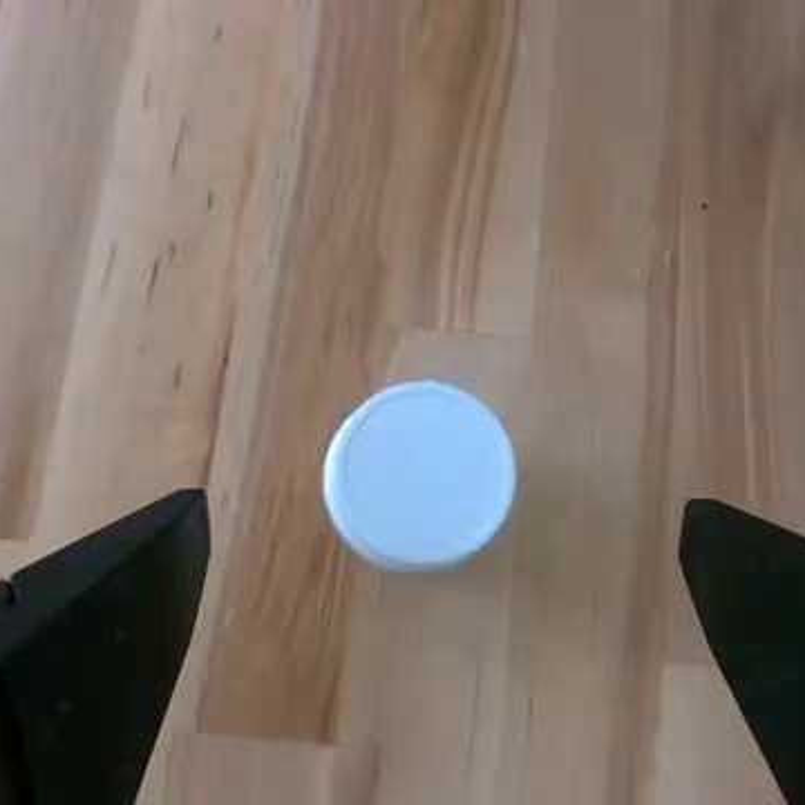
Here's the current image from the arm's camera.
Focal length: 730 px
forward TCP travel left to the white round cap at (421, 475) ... 1.1 in
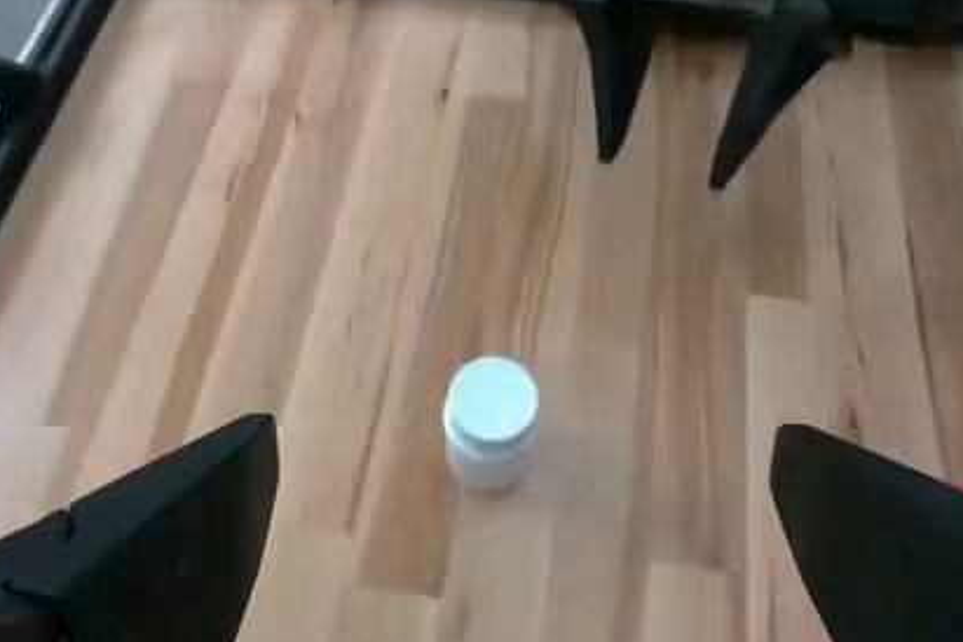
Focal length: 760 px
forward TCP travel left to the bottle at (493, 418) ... 6.7 in
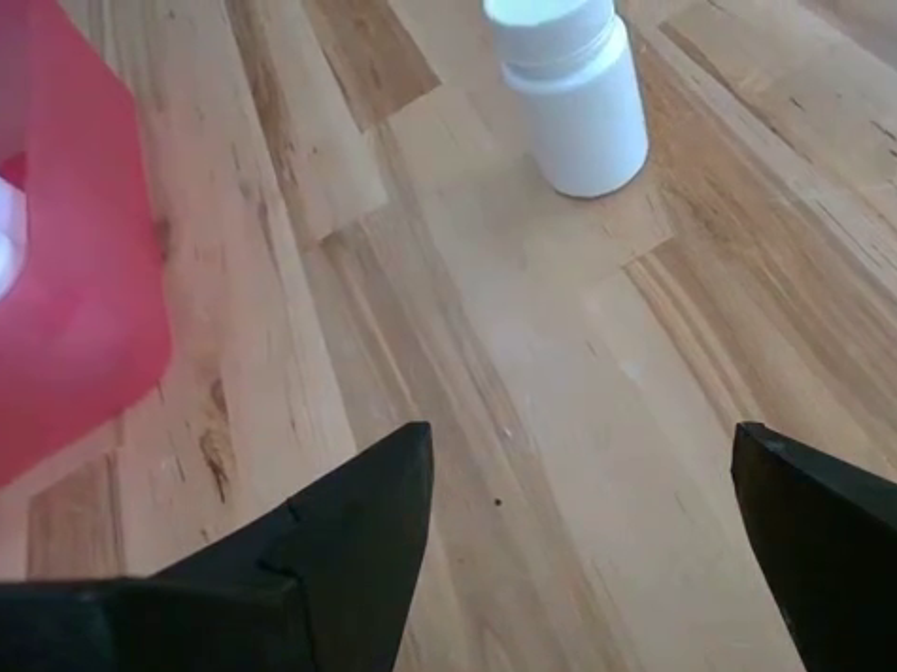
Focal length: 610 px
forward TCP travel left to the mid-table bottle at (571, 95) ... 3.7 in
